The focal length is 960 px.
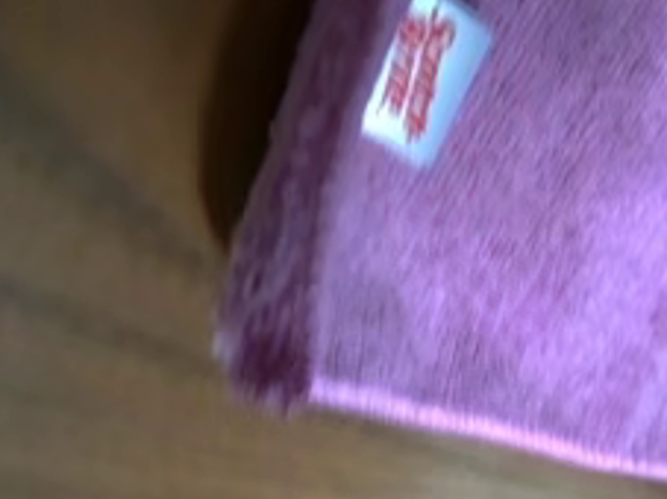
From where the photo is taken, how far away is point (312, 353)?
10.5cm

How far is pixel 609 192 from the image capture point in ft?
0.569

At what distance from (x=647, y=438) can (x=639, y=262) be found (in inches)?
1.96

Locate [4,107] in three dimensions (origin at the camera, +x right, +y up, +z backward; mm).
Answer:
(-38, 16, -114)

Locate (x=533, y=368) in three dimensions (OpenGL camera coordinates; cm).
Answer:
(3.9, -2.3, -18.3)

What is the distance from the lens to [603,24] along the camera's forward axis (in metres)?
0.156

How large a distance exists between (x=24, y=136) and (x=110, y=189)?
0.043 feet

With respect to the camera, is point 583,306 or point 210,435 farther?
point 583,306

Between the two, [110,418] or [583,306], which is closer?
[110,418]

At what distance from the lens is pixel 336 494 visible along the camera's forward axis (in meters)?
0.176

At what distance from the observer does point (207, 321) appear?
14.3 cm

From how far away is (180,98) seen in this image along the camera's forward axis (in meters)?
0.125

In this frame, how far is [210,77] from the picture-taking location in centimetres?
12.6

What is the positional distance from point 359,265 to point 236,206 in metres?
0.022

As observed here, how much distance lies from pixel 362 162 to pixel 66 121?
42mm

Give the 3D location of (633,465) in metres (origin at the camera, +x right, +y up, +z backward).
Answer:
(0.069, -0.049, -0.212)

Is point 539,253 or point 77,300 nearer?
point 77,300

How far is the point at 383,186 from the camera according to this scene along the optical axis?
0.472 ft

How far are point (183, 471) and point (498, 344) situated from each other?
0.061 m

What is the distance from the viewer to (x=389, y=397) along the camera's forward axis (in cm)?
15.8

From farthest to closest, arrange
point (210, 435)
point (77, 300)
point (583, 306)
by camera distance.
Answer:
point (583, 306) > point (210, 435) > point (77, 300)

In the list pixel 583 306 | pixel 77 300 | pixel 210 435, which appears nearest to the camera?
pixel 77 300

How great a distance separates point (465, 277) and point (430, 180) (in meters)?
0.022
